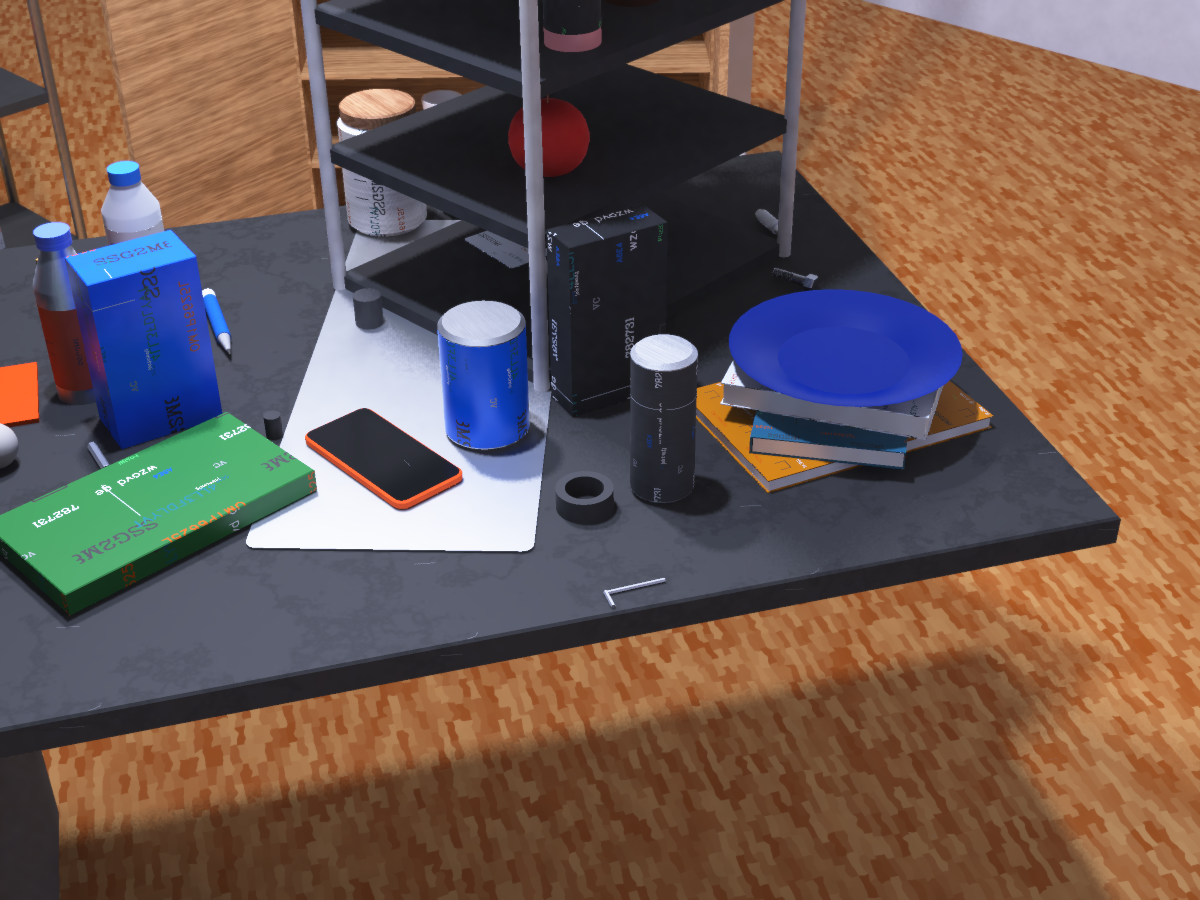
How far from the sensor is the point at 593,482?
1325 mm

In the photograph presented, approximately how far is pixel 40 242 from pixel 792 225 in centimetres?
78.0

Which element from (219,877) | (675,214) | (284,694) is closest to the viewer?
(284,694)

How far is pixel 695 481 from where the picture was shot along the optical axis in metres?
1.350

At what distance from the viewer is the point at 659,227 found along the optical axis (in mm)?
1376

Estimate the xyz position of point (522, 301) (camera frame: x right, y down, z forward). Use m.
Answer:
(-0.076, -0.145, 1.578)

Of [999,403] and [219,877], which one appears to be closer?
[999,403]

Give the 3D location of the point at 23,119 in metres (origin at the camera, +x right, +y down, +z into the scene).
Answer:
(-1.487, -0.853, 4.168)

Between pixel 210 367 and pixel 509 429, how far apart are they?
26.9cm

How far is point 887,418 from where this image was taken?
134.8cm

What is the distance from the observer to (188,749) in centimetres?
226.8

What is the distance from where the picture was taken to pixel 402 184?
4.886 ft

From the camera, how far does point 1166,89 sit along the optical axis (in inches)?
167.80

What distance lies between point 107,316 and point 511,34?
1.384 ft

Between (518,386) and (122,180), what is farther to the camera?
(122,180)

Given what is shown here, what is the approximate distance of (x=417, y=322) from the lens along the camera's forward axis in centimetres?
156.7

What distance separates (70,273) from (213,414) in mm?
173

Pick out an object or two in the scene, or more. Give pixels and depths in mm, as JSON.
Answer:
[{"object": "plug", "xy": [767, 220], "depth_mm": 1730}, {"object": "box", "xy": [603, 303], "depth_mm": 1386}]
